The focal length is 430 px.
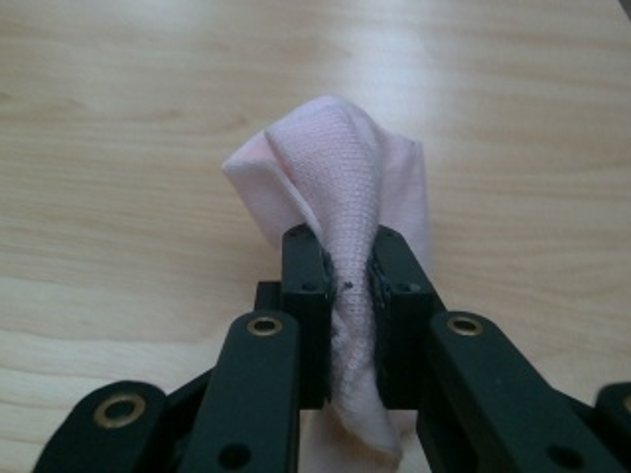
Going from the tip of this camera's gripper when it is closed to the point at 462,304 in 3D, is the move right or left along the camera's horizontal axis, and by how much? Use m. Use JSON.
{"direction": "right", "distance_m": 0.045}

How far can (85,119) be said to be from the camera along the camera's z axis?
19.5 centimetres

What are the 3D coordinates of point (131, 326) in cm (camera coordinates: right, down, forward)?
(-6.1, 3.0, 13.9)

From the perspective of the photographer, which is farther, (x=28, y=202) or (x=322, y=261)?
(x=28, y=202)

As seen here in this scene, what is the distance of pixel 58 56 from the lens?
0.22 meters

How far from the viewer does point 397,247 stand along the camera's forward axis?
95mm

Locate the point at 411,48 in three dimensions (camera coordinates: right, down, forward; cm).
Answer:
(5.2, -10.3, 23.5)

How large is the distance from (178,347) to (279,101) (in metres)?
0.13

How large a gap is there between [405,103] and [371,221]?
5.26 inches

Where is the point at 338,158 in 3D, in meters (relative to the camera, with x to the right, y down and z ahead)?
(0.005, -0.017, 0.096)

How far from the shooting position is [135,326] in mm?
139

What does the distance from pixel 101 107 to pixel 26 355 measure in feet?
0.40

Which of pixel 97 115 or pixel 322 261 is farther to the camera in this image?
pixel 97 115

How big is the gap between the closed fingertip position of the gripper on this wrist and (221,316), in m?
0.05

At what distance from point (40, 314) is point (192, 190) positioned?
2.75 inches

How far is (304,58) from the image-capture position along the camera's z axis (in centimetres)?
22.7

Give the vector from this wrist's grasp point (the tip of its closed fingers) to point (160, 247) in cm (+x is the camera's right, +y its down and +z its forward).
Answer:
(-6.3, -0.4, 4.4)

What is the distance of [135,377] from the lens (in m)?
0.13

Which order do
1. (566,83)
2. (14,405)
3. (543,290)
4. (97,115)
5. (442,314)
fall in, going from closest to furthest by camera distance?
(442,314) → (14,405) → (543,290) → (97,115) → (566,83)

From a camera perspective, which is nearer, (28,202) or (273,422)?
(273,422)

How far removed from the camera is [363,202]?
0.09 meters

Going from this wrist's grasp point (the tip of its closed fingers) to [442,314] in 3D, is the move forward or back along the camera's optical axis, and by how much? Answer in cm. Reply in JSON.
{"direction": "back", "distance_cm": 3.6}

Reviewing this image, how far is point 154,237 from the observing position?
0.16m

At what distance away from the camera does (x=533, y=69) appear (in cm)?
22.9

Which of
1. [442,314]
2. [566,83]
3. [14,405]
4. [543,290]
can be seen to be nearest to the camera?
[442,314]

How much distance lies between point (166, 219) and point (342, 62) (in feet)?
0.42

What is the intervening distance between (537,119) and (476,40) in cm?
6.7
